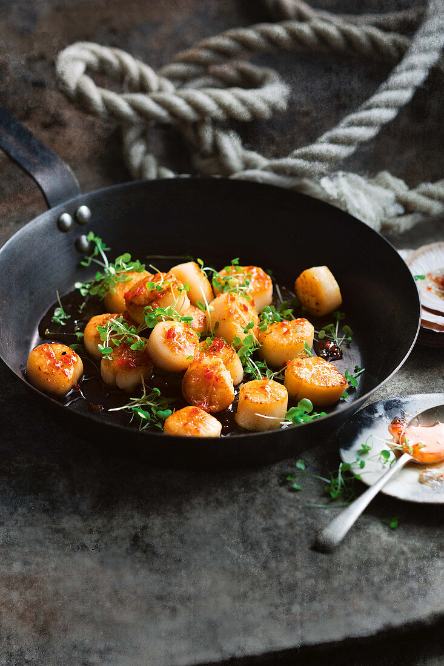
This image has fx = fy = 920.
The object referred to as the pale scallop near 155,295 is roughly 4.0 cm long.
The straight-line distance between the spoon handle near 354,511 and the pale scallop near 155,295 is 18.8 cm.
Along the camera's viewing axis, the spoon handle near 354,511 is 52.5 cm out.
